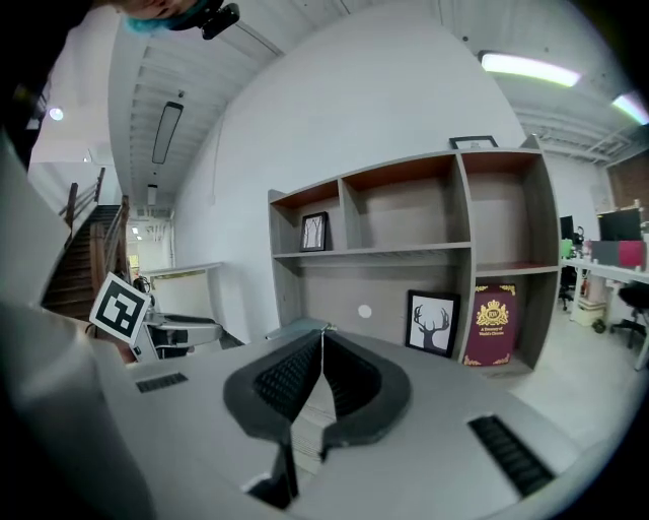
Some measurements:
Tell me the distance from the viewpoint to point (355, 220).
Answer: 475 millimeters.
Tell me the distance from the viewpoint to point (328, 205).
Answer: 583 millimeters.
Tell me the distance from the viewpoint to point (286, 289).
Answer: 622 millimeters.
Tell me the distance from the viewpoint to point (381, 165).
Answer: 340 millimeters.
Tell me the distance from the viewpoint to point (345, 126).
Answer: 507 millimeters.
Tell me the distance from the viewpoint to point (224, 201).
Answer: 1071 millimeters.
